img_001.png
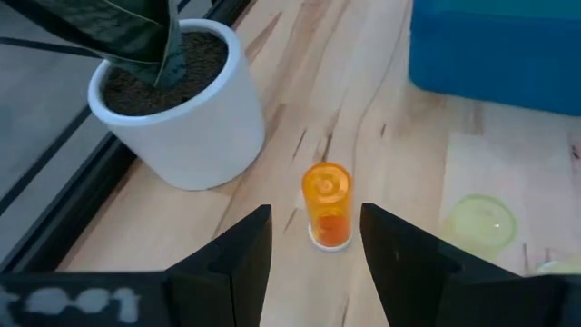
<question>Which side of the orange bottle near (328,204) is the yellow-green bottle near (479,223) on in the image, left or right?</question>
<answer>Right</answer>
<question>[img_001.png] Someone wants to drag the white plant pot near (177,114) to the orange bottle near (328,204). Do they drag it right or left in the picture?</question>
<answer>Right</answer>
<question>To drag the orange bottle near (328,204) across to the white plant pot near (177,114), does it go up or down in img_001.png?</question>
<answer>Up</answer>
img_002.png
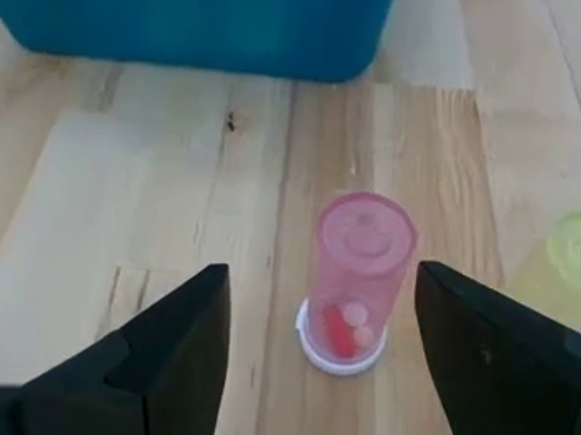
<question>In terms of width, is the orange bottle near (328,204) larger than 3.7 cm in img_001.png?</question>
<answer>No</answer>
